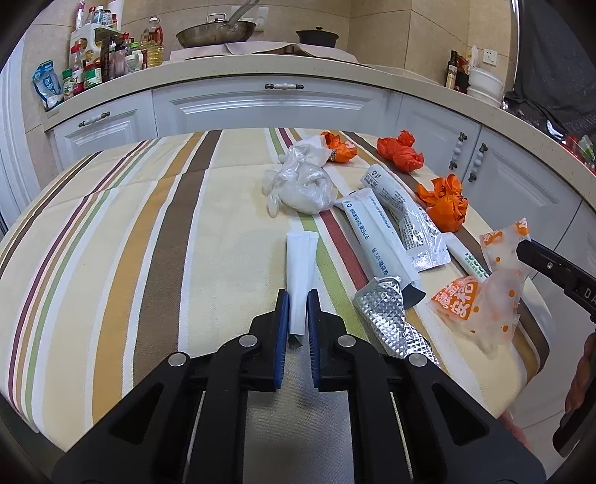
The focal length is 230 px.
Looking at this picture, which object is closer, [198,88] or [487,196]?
[487,196]

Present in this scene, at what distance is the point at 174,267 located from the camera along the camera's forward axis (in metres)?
0.15

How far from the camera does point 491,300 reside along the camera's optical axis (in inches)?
4.07

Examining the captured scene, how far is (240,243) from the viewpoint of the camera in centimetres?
17.3

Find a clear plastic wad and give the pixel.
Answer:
(301, 186)

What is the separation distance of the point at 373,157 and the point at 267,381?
363 mm

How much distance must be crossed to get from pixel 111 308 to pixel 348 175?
0.925 feet

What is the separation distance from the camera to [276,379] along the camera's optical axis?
0.06m

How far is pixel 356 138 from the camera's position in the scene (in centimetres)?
43.0

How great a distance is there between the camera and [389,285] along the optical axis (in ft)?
0.40

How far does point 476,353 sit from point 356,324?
0.305ft

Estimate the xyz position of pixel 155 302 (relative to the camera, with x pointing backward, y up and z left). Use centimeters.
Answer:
(-12.5, -4.0, 9.4)

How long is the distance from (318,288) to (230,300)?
5.7 centimetres

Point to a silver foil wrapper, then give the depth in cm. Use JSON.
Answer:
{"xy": [387, 317], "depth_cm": 11.7}

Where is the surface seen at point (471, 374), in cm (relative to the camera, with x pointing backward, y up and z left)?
(-9.6, -8.5, -10.9)

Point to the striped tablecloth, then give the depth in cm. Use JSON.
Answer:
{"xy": [111, 261], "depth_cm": 14.4}

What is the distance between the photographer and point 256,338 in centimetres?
7.9

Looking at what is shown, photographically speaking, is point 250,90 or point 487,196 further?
point 250,90

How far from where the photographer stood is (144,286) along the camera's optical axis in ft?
0.43

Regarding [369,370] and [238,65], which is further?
[238,65]

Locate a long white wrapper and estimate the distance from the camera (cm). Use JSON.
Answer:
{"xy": [300, 268], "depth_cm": 14.6}
